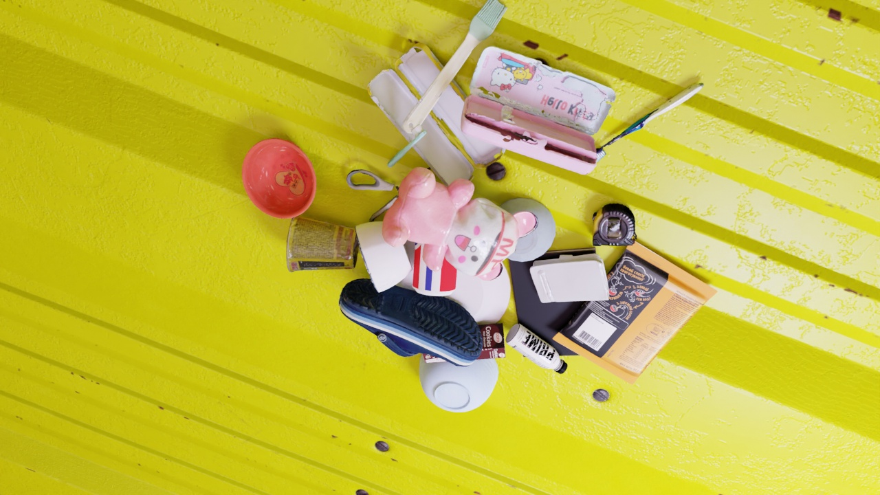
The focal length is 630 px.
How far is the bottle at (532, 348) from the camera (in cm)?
109.1
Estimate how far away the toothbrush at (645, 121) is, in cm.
89.7
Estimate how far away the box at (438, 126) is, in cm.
91.5
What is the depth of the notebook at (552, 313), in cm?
107.0
